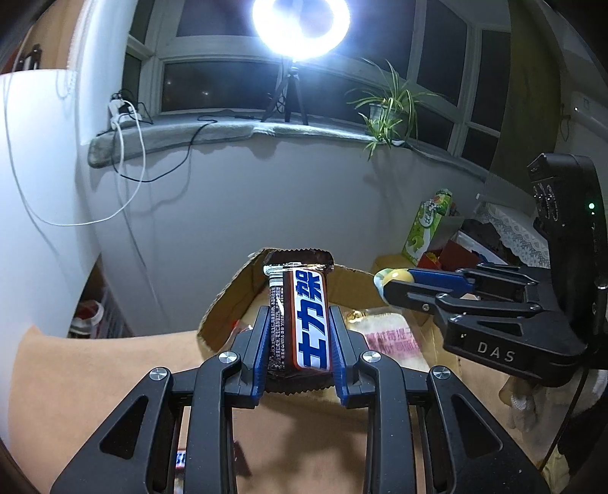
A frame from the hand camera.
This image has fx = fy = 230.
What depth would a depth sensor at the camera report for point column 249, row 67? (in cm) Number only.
94.3
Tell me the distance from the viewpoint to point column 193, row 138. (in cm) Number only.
44.9
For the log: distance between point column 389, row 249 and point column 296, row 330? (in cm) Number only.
89.0
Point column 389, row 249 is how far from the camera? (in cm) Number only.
90.7
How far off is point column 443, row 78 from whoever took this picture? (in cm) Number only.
120.2
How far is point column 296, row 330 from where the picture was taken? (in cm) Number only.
9.7
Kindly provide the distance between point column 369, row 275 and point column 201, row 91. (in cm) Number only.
126.5
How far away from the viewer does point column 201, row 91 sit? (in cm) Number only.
94.8
